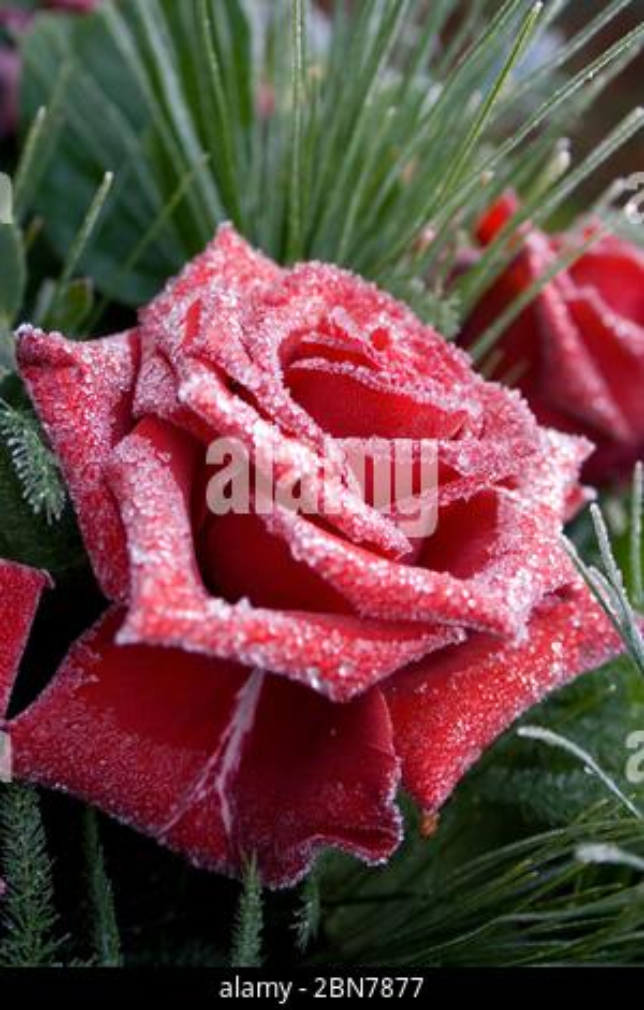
Camera distance of the outer petal located at 211,757? In millimeters, please. Tell me briefly.
Answer:
323 mm, roughly.
What's the distance between the outer petal located at 211,757 and pixel 151,417? In millimeters, please. Tell me briefly.
Answer:
I'd say 54 mm.
Estimate how far pixel 104,675 lies from pixel 119,701 in the physical scene. In millimeters, please. Tell me briefly.
Answer:
About 5 mm apart.
Could you estimate how far pixel 151,417 is from the camera? In millimeters, please. Tell me briefly.
Answer:
Approximately 314 mm.
